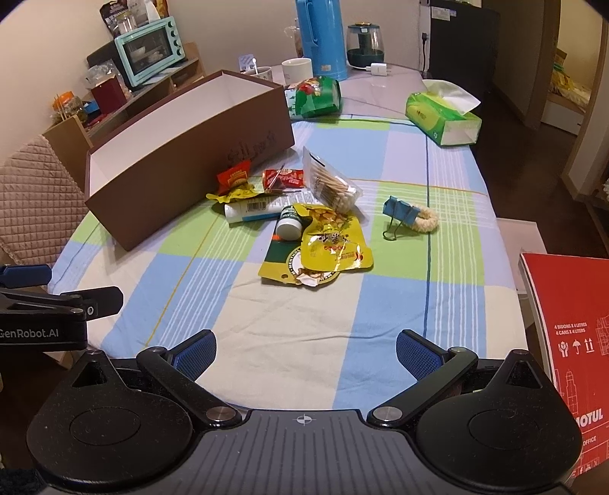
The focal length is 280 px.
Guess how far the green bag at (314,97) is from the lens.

50.6 centimeters

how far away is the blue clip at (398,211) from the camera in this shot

32.1 centimeters

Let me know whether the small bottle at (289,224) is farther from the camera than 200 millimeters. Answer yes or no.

Yes

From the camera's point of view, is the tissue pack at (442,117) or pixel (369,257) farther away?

The tissue pack at (442,117)

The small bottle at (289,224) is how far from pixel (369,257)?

10.0 centimeters

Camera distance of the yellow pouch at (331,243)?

32.8 centimeters

